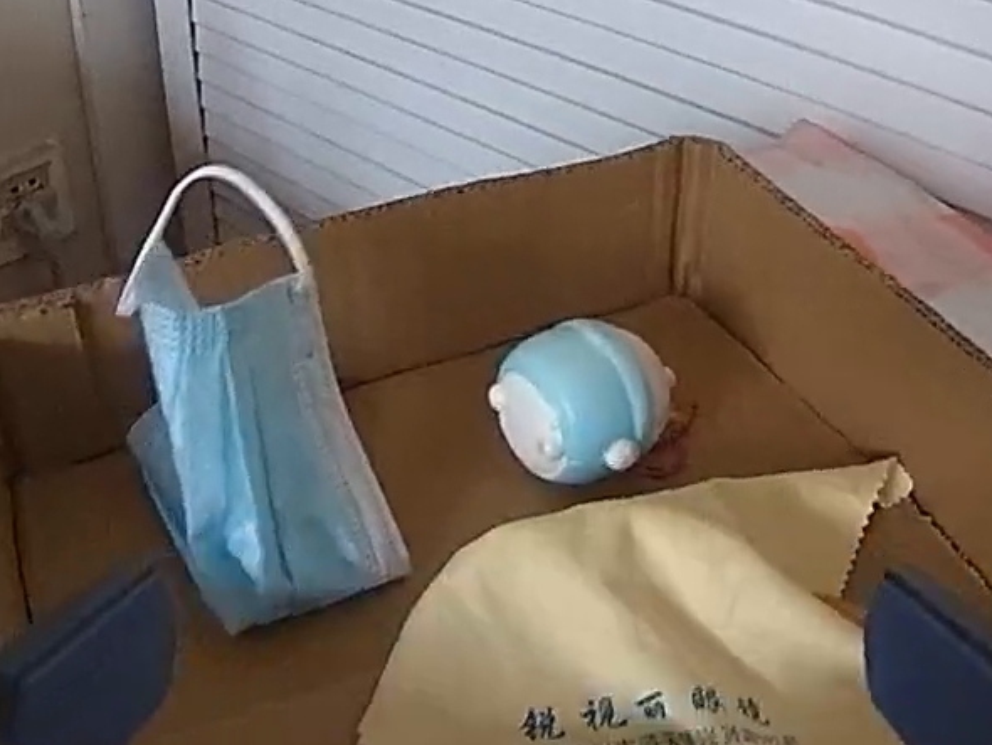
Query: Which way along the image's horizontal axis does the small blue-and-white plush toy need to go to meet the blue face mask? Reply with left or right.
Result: left
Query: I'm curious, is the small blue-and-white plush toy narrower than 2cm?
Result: no
